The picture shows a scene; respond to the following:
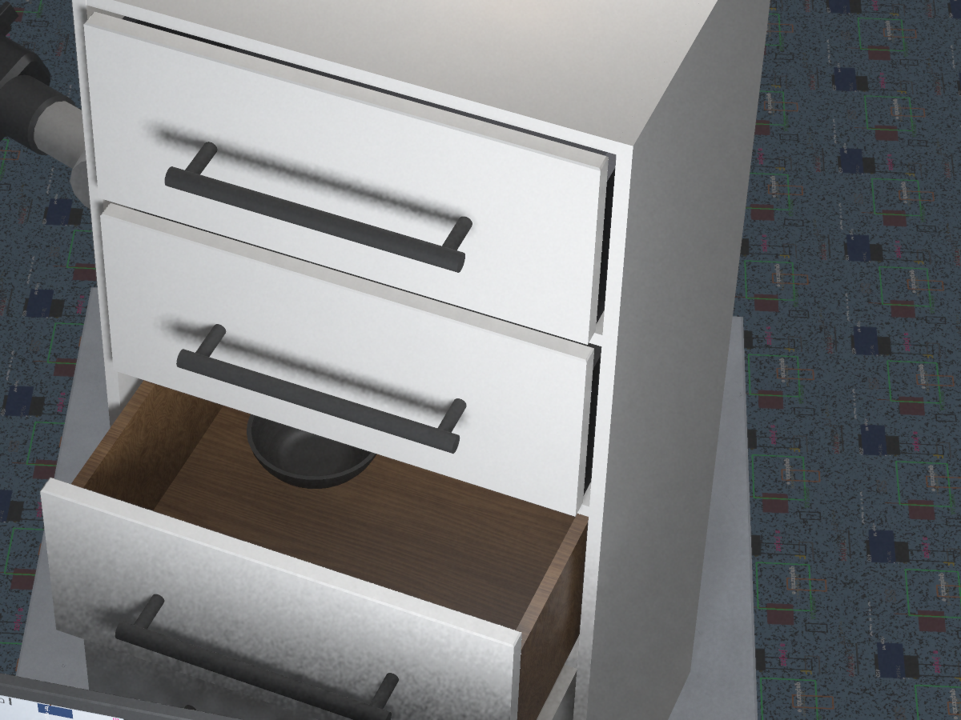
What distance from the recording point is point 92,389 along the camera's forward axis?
2322mm

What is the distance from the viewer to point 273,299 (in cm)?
165.0

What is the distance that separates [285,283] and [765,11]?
32.2 cm

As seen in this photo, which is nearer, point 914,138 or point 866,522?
point 866,522

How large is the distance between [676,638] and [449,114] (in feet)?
2.05

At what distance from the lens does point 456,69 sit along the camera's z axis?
152.7cm

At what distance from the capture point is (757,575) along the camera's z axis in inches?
132.17

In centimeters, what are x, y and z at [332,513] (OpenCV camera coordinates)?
(-9.3, 9.6, 185.1)

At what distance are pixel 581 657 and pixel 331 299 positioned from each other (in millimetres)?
292

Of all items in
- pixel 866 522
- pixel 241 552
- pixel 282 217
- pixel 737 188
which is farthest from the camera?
pixel 866 522

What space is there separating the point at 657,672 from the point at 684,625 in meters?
0.06

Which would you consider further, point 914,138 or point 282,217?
point 914,138

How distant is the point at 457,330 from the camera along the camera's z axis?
63.32 inches

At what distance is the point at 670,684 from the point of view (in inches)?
81.41

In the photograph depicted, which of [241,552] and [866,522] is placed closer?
[241,552]

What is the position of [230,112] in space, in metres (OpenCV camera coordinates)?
(-0.133, -0.131, 1.565)

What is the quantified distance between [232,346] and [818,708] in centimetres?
166.2

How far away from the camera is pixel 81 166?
2.07 metres

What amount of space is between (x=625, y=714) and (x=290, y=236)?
482 millimetres

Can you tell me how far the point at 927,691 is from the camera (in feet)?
10.64

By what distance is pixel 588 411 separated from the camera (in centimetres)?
162.4

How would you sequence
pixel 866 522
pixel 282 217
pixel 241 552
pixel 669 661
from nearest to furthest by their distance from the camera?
pixel 282 217, pixel 241 552, pixel 669 661, pixel 866 522

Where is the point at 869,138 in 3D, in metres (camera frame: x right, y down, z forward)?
(0.515, -0.295, 3.913)
